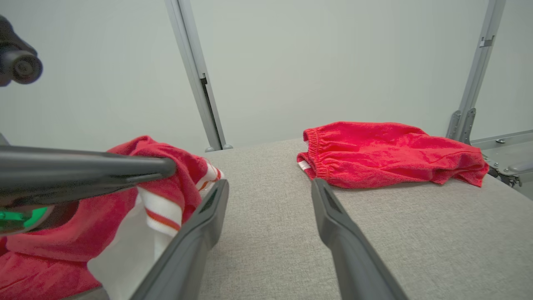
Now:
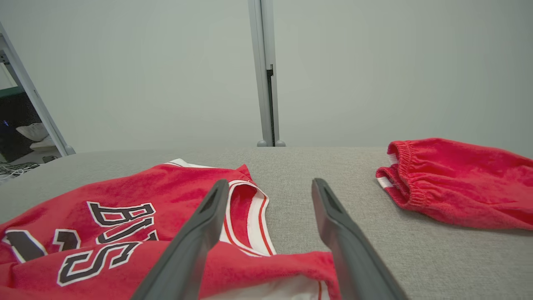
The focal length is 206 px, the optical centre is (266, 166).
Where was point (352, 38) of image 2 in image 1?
[274, 43]
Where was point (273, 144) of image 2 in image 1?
[220, 148]
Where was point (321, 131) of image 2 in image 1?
[263, 130]
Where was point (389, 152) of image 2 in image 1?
[304, 139]
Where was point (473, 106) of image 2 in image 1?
[385, 90]
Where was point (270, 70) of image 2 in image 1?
[204, 78]
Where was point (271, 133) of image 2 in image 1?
[217, 138]
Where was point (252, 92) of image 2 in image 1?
[190, 102]
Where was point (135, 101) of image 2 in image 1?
[65, 126]
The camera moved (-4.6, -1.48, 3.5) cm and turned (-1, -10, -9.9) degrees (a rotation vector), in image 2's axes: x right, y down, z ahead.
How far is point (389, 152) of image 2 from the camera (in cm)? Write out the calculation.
In image 1: (304, 139)
Lens distortion: small
Corrected for the turn = (304, 139) rotated by (1, 10, 9.9) degrees = (348, 144)
Disparity in x = 348 - 389 = -41 px
Pixels from centre = 348 - 266 = 82 px
Depth = (focal length * move right - pixels from centre * move ahead) / disparity = (206 * (-4.6) - 82 * 3.5) / (-41) = (-947.6 - 287) / (-41) = -1234.6 / (-41) = 30.1 cm
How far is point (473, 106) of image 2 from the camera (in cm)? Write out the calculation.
In image 1: (385, 90)
Lens distortion: too large to triangulate
Depth ≈ 62.3 cm
